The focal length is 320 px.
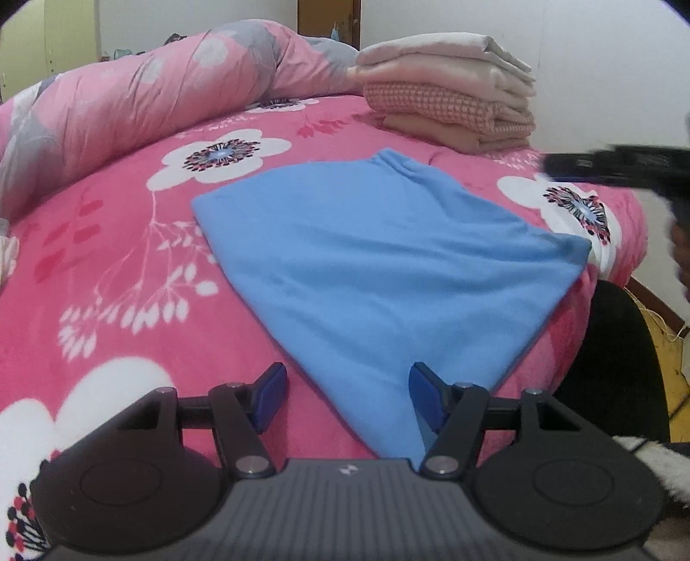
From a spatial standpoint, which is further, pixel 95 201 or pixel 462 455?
pixel 95 201

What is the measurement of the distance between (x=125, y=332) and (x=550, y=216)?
1.416 ft

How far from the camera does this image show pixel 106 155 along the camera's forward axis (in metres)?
0.488

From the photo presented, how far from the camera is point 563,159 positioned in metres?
0.193

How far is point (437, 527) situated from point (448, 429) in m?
0.034

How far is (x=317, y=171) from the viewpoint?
1.069 ft

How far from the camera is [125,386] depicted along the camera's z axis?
0.158 m

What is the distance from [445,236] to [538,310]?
0.304 feet

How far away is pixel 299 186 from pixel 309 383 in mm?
208

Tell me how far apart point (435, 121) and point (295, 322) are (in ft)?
1.660

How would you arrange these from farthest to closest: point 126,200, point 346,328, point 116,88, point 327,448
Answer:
point 116,88 → point 126,200 → point 346,328 → point 327,448

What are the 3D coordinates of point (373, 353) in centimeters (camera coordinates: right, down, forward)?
(1.4, 3.2, 17.3)

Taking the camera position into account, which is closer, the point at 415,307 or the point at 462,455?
the point at 462,455

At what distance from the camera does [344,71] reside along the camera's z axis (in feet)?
2.858

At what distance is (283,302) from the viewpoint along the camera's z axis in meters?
0.197

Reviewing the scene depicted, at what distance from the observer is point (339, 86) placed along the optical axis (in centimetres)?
89.8

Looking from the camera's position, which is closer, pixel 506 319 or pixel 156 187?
pixel 506 319

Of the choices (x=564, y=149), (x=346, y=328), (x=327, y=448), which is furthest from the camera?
(x=564, y=149)

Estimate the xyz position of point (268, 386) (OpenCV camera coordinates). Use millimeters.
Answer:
(-31, 36, 121)

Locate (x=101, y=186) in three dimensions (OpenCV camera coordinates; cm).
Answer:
(-43.5, -19.4, 42.3)

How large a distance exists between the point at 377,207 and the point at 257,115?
612 millimetres

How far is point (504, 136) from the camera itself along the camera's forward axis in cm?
49.2

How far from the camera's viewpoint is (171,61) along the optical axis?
0.511m
